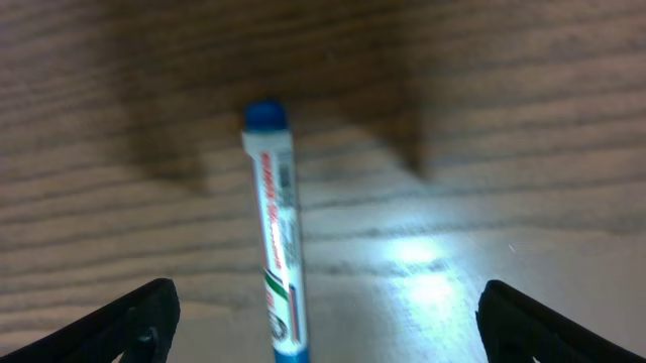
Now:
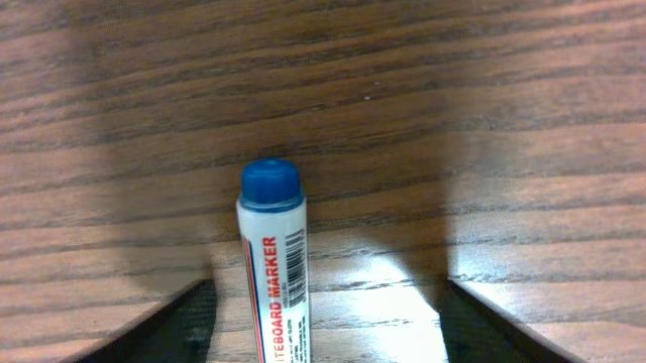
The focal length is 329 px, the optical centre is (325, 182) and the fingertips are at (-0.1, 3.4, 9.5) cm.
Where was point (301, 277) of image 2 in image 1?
[289, 186]
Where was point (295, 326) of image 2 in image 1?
[287, 224]
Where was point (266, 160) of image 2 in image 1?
[263, 103]
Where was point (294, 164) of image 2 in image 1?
[281, 105]
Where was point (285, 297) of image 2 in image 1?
[279, 201]
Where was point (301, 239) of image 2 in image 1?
[289, 158]
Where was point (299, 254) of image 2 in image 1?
[287, 169]
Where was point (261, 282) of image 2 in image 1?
[262, 189]
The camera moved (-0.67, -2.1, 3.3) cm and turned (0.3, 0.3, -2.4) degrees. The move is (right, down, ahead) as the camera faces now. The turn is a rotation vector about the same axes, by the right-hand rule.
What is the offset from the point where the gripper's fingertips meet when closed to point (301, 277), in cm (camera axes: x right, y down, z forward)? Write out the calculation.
Match in image 1: (289, 186)
Lens distortion: small
Corrected for the turn = (289, 186) rotated by (-0.3, -0.3, 2.4) degrees = (287, 186)
Shift in y = 186 − 277 = -91 px
Pixels from centre = 186 − 182 = 4 px
Depth = (focal length × move down − pixels from centre × move ahead) / shift = (329 × (-2.1) − 4 × 3.3) / (-91) = (-690.9 − 13.2) / (-91) = -704.1 / (-91) = 7.7 cm
Right of the camera = (x − centre x) × depth / focal length = (301 − 325) × 7.7 / 329 = -0.6 cm
Down from the camera = (y − centre y) × depth / focal length = (277 − 182) × 7.7 / 329 = 2.2 cm
From the fingertips = (right, down, depth) − fingertips = (-0.6, 2.2, 7.7) − (-0.1, 3.4, 9.5) = (-0.5, -1.2, -1.8) cm
Between the fingers? maybe
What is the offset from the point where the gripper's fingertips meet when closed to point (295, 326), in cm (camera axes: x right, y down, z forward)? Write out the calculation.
Match in image 1: (287, 224)
Lens distortion: small
Corrected for the turn = (287, 224) rotated by (-0.3, -0.3, 2.4) degrees = (283, 224)
Shift in y = 224 − 326 = -102 px
Pixels from centre = 224 − 182 = 42 px
Depth = (focal length × move down − pixels from centre × move ahead) / shift = (329 × (-2.1) − 42 × 3.3) / (-102) = (-690.9 − 138.6) / (-102) = -829.5 / (-102) = 8.1 cm
Right of the camera = (x − centre x) × depth / focal length = (295 − 325) × 8.1 / 329 = -0.7 cm
Down from the camera = (y − centre y) × depth / focal length = (326 − 182) × 8.1 / 329 = 3.5 cm
From the fingertips = (right, down, depth) − fingertips = (-0.7, 3.5, 8.1) − (-0.1, 3.4, 9.5) = (-0.6, 0.1, -1.4) cm
Between the fingers? yes
